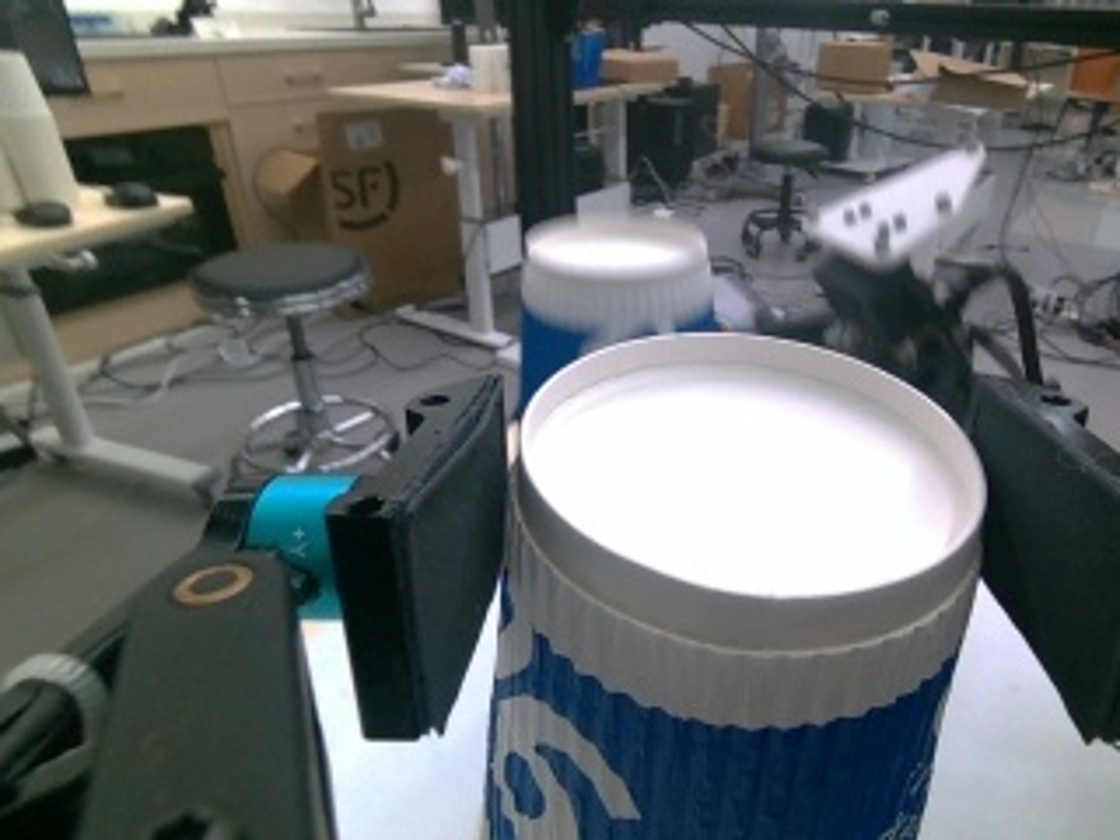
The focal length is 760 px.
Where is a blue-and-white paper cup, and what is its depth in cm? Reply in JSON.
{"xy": [743, 568], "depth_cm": 7.6}
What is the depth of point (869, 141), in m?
4.073
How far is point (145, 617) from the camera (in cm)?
6.0
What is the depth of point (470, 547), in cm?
8.6
